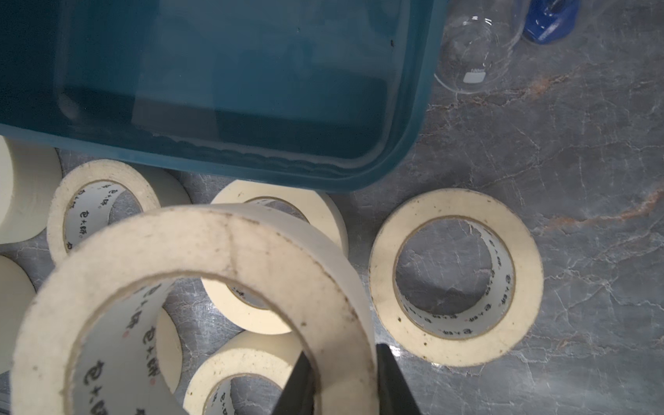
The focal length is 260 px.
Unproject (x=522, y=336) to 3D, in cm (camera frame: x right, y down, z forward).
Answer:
(12.8, 8.0, 17.0)

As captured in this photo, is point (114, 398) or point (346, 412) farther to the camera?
point (114, 398)

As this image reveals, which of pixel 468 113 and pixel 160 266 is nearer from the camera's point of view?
pixel 160 266

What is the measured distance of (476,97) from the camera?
0.208 metres

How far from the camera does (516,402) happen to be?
204 mm

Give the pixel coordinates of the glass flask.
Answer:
(469,54)

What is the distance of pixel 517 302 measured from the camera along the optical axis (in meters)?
0.171

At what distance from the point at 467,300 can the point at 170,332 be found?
27.6 cm

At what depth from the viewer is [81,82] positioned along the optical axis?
270mm

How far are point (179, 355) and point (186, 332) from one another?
2.3cm

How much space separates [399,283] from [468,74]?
157 millimetres

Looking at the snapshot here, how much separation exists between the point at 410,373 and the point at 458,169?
164mm

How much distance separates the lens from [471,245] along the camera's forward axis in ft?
0.689

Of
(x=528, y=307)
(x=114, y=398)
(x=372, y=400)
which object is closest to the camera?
(x=372, y=400)

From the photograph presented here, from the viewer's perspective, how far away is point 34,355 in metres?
0.082

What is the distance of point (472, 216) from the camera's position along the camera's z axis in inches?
6.91

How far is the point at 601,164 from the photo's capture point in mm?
192

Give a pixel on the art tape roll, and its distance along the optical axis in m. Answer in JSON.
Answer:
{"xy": [226, 245], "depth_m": 0.077}

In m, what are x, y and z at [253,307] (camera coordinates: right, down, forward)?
(-0.060, 0.073, 0.207)
